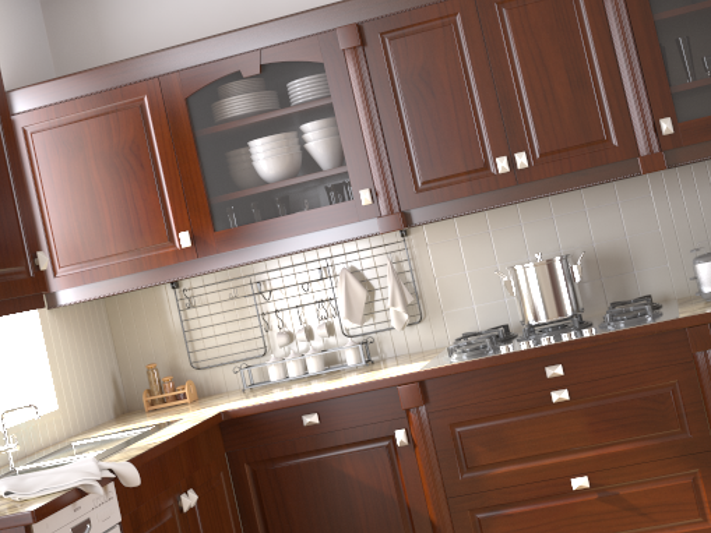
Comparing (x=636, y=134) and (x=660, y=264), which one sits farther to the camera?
(x=660, y=264)

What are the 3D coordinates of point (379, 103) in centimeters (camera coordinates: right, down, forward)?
(8, -53, 399)

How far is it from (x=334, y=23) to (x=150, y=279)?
1.08 metres

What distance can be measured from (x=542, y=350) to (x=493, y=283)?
681 millimetres

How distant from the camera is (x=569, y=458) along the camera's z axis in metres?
3.81

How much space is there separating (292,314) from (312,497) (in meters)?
0.81

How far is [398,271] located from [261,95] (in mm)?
848

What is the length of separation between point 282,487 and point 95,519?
97 cm

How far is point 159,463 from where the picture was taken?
359 cm

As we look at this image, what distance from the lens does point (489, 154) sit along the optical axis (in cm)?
392

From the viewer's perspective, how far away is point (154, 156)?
13.8 feet

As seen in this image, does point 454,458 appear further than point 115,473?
Yes

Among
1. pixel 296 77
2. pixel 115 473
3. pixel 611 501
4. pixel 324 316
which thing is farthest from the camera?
pixel 324 316

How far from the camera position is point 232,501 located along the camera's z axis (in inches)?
159

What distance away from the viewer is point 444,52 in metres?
3.93

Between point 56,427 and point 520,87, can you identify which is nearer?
point 520,87

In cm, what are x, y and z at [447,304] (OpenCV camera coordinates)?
(33, 14, 445)

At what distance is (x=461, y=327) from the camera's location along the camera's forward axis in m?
4.44

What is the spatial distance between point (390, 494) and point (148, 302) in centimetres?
132

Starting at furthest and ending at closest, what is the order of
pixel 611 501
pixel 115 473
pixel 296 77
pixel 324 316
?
pixel 324 316
pixel 296 77
pixel 611 501
pixel 115 473

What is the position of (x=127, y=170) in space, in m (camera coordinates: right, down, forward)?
(-0.77, -0.33, 4.22)

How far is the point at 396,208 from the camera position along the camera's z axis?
3.98 m

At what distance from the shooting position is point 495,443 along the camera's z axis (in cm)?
385
